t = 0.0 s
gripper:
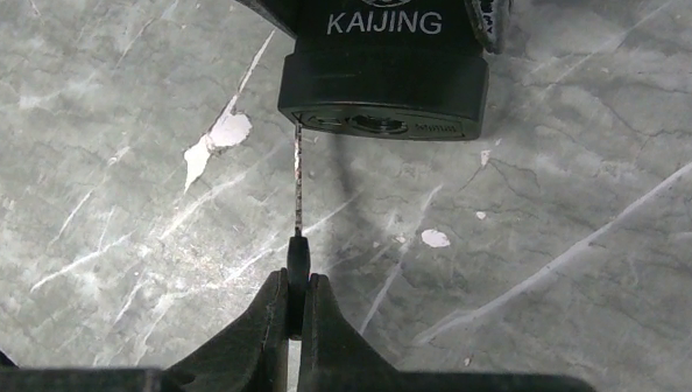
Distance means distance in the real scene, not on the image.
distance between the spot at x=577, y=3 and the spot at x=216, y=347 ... 138 mm
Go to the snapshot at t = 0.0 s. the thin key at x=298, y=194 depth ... 161 mm
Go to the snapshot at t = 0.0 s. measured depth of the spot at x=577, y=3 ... 152 mm
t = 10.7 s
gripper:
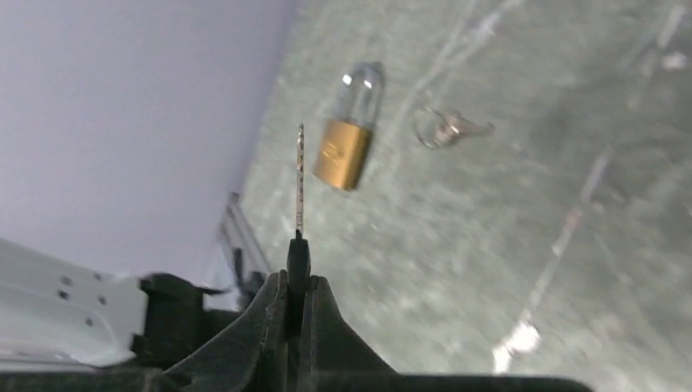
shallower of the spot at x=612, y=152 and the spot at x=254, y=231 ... the spot at x=612, y=152
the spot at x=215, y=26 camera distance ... 628 mm
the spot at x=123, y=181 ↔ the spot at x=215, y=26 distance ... 232 mm
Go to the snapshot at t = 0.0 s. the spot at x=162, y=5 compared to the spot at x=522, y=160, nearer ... the spot at x=522, y=160
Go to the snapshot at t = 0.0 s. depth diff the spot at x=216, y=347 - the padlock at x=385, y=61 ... -47 mm
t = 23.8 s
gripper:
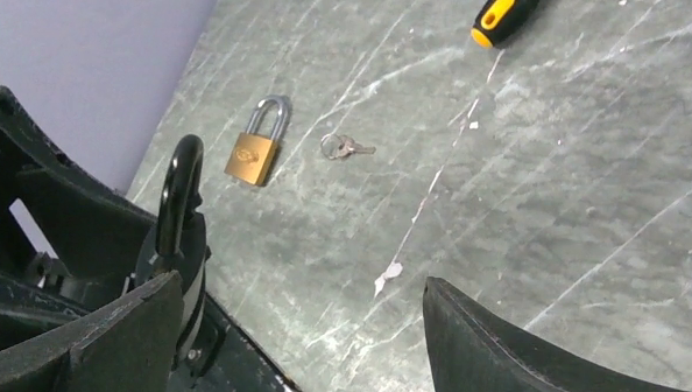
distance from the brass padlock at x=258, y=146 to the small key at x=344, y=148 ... 115 mm
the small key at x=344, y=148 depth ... 475 mm
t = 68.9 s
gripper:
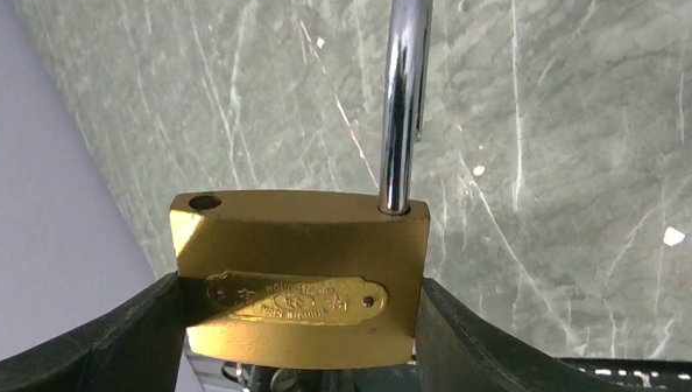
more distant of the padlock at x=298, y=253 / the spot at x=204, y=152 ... the spot at x=204, y=152
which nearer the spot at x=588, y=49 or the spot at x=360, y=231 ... the spot at x=360, y=231
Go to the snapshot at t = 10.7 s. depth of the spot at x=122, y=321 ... 373 mm
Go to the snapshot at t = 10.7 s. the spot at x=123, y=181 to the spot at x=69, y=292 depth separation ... 308 mm
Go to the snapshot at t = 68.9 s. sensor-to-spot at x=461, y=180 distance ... 327 mm
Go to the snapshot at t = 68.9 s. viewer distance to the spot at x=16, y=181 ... 680 mm
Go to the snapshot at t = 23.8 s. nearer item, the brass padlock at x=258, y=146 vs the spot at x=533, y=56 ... the spot at x=533, y=56
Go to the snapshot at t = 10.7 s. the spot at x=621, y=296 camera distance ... 195 mm
